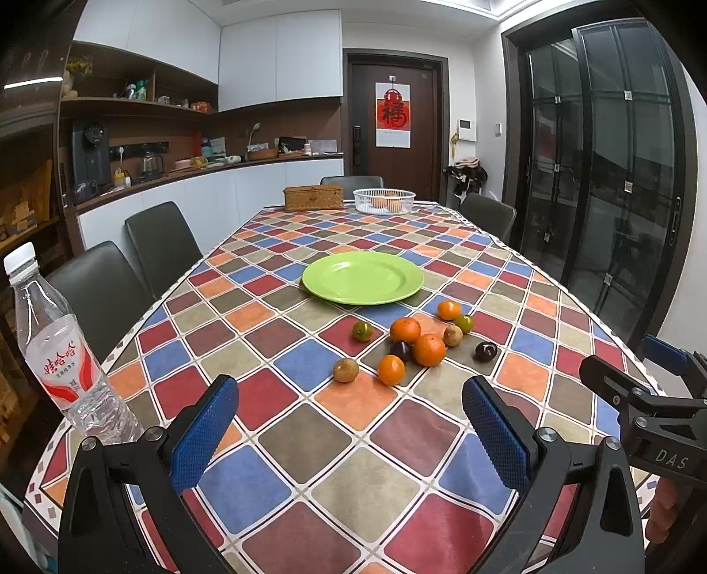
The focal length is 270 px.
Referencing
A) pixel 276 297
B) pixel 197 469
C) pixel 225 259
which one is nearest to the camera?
pixel 197 469

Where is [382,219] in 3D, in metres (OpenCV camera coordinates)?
(0.112, -0.292, 0.944)

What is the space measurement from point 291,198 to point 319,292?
2.583 ft

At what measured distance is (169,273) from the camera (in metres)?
0.960

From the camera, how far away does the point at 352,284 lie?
491 millimetres

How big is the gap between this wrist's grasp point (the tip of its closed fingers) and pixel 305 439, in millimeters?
142

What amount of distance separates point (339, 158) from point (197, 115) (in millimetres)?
1249

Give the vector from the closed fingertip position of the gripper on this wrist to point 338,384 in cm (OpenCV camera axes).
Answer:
(-1.3, 5.8, 16.0)

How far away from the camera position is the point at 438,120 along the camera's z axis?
2.089 metres

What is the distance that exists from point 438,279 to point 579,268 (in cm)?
135.6

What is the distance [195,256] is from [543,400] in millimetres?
1361

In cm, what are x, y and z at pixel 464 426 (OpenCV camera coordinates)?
(11.2, 12.4, 23.1)

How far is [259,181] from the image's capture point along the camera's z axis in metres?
1.949

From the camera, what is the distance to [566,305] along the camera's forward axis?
42.3cm

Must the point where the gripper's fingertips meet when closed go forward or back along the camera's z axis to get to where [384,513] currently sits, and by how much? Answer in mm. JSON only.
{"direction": "forward", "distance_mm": 33}

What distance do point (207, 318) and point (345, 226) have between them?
56.8cm

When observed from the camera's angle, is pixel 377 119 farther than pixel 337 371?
Yes

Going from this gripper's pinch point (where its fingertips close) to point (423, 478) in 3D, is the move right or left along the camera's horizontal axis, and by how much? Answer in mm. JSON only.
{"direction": "right", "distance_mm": 62}

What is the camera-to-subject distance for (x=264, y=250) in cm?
68.2

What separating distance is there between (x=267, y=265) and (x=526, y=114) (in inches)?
83.65

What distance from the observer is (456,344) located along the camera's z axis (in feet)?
1.087

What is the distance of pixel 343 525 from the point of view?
155 mm

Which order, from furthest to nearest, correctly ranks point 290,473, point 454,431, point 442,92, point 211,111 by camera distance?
1. point 442,92
2. point 211,111
3. point 454,431
4. point 290,473

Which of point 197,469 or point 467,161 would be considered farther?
point 467,161

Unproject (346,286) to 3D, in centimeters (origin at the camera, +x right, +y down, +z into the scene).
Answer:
(-0.7, -2.5, 48.3)

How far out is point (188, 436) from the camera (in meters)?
0.065

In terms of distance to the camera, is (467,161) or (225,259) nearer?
(225,259)
